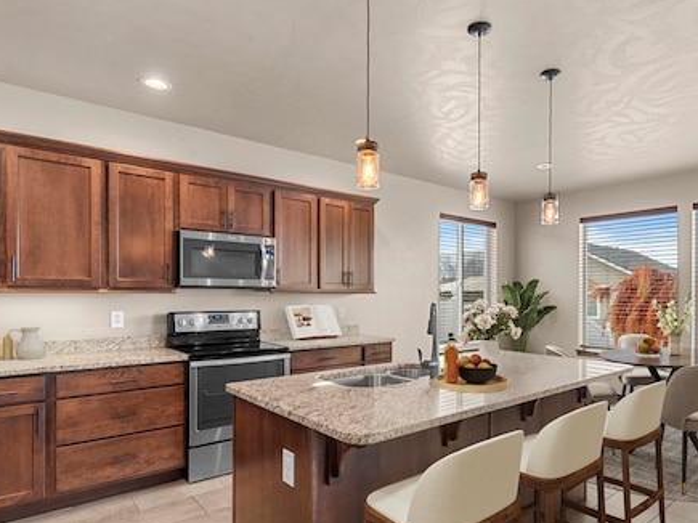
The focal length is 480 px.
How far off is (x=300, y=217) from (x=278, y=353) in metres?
1.31

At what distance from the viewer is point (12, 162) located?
10.8 feet

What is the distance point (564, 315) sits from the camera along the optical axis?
6.11 metres

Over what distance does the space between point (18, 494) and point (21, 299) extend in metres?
1.26

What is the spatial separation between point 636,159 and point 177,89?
13.8ft

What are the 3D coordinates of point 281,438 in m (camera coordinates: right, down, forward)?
(-0.26, 0.72, 1.92)

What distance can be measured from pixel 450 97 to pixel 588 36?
1.01m

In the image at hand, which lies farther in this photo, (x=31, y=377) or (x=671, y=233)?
(x=671, y=233)

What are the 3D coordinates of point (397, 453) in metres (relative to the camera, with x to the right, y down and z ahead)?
(0.21, 0.83, 2.00)

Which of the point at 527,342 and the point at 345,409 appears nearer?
the point at 345,409

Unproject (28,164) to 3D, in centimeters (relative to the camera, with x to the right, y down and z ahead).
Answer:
(-202, -61, 333)

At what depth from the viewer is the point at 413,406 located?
5.99 feet

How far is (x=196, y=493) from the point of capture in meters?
3.33

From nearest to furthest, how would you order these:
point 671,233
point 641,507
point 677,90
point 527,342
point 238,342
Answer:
point 641,507
point 677,90
point 238,342
point 671,233
point 527,342

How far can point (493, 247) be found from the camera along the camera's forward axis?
653 centimetres

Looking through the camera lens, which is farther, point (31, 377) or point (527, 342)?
point (527, 342)

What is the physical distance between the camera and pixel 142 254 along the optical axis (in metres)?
3.70

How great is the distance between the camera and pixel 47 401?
120 inches

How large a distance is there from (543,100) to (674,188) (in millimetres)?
2918

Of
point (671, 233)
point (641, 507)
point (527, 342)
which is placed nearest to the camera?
point (641, 507)

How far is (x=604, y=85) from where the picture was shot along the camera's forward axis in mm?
3002

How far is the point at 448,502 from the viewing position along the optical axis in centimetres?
143

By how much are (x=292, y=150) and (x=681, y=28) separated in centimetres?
326
